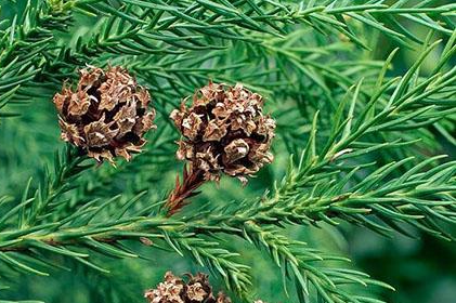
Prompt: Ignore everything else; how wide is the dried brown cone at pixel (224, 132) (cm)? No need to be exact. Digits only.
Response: 2

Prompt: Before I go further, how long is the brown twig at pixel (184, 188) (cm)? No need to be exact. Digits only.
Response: 1

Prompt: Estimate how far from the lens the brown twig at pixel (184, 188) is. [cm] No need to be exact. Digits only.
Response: 29

